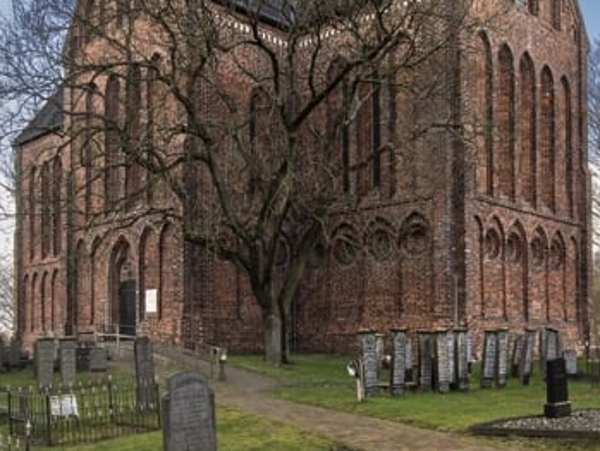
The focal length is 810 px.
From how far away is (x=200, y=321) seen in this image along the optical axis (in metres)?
28.0

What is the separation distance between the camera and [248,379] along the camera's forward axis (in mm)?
20267

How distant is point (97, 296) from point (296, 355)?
981cm

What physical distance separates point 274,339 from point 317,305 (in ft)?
20.8

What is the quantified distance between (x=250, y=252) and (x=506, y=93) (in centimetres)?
1189

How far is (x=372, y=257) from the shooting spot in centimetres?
2805

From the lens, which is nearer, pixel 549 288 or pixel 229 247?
pixel 229 247

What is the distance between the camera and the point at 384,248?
91.5ft

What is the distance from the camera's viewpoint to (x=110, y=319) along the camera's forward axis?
3217 cm

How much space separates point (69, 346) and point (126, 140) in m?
5.40

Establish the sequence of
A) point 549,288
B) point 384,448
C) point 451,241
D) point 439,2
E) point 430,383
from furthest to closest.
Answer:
point 549,288 → point 451,241 → point 439,2 → point 430,383 → point 384,448

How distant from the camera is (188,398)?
6.69m

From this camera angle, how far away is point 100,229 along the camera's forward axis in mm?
32411

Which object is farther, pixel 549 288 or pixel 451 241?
pixel 549 288

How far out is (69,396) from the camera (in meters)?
12.1

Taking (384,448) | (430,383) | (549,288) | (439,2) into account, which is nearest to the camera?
(384,448)

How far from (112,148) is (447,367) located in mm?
11999

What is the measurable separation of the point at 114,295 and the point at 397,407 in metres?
20.2

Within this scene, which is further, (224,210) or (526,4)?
(526,4)

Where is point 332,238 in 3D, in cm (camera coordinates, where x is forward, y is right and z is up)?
(2909, 119, -50)

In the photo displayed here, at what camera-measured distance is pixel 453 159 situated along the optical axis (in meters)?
25.9

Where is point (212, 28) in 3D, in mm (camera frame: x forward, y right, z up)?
(19975, -2123, 4760)

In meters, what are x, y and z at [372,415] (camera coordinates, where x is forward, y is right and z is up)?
(13.59, 1.23, -3.24)
